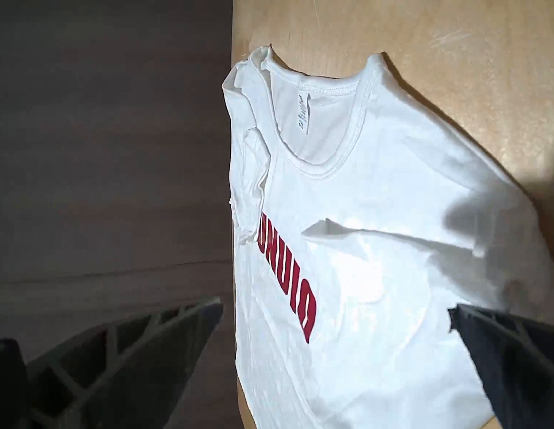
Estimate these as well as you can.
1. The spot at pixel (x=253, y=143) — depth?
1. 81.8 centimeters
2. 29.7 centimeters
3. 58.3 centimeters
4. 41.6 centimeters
4
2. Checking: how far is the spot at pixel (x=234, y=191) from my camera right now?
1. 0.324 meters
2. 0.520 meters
2
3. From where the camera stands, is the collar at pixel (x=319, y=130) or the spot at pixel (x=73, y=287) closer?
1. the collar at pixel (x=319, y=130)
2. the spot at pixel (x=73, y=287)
1
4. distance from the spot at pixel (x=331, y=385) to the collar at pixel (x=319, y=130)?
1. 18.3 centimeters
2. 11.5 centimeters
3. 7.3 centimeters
1
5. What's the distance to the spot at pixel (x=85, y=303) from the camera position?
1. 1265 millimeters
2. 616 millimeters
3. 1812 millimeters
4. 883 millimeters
1
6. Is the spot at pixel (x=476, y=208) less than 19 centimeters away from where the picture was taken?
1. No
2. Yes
2
